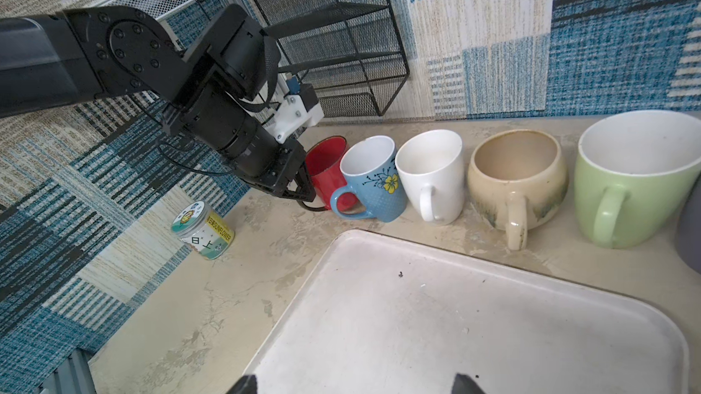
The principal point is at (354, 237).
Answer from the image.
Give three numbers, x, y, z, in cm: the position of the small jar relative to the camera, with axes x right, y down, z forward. [-30.1, -1.3, 54.6]
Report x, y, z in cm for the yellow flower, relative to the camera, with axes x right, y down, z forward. [5.1, -6.6, 39.1]
